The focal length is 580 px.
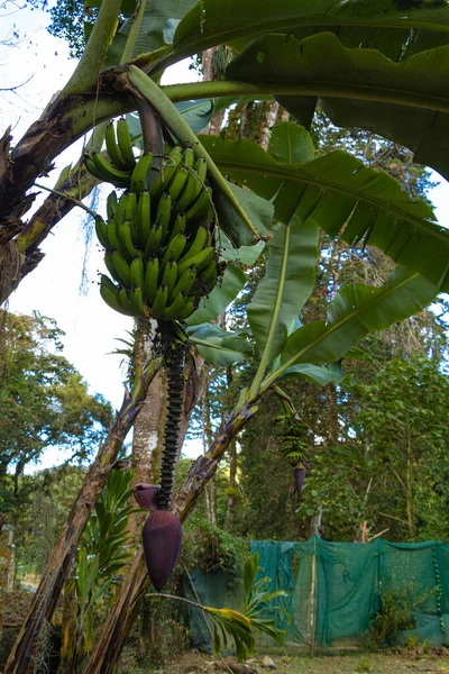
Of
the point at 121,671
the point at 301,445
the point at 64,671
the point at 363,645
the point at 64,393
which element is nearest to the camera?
the point at 64,671

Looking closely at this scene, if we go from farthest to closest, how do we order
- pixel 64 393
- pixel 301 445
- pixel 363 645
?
pixel 64 393
pixel 363 645
pixel 301 445

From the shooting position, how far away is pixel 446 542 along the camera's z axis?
9758 mm

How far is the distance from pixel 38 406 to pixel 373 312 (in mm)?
11405

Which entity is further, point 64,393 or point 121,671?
point 64,393

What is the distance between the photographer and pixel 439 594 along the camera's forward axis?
356 inches

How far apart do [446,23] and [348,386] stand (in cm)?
482

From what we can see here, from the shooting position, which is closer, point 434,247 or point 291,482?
point 434,247

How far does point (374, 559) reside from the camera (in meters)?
9.33

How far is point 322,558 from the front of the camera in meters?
9.22

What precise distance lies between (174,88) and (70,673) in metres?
3.56

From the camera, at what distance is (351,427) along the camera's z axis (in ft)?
41.1

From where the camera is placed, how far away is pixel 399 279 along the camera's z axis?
418 centimetres

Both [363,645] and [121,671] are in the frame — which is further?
[363,645]

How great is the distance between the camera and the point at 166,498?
5.82 feet

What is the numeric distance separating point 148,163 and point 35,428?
13.1m

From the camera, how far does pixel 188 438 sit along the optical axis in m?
18.0

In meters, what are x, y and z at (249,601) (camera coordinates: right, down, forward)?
(0.25, 2.66, 5.86)

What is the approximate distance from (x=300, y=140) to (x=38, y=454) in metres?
12.4

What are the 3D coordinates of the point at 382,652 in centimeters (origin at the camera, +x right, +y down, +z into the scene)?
(241, 481, 891)

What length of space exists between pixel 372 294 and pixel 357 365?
8.79 metres

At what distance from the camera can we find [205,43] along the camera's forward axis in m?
2.08

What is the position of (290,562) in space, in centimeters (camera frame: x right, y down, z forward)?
(106, 364, 944)
